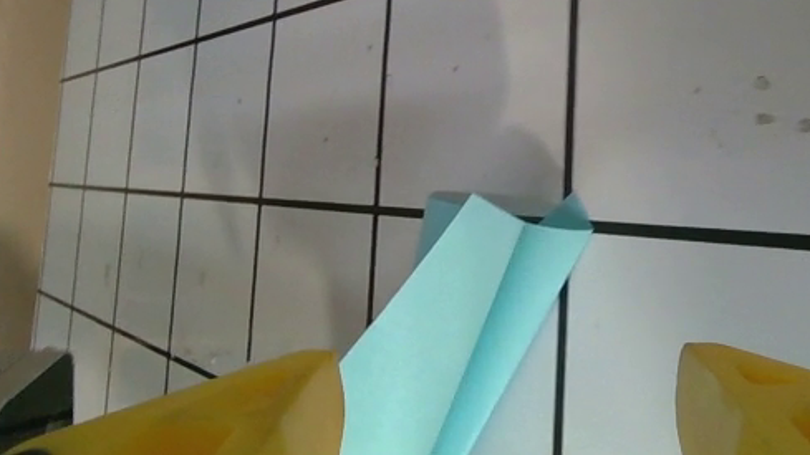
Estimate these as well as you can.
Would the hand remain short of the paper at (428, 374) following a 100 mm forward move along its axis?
No

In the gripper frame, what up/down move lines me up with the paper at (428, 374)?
80 mm down

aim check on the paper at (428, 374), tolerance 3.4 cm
No

